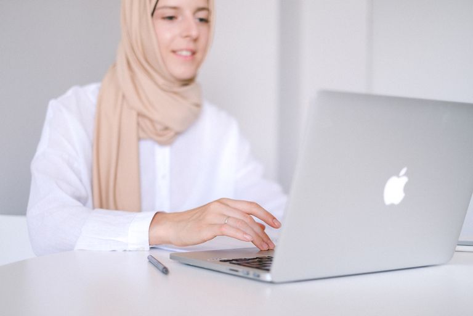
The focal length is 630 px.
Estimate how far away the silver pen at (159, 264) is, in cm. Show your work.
Edge pixels: (147, 256), (168, 273)
Actual size across the view ≈ 4.2 cm
Size in pixels = sqrt((168 - 147)^2 + (273 - 256)^2) = 27 px
Distance = focal length * actual size / size in pixels = 630 * 4.2 / 27 = 98.0 cm
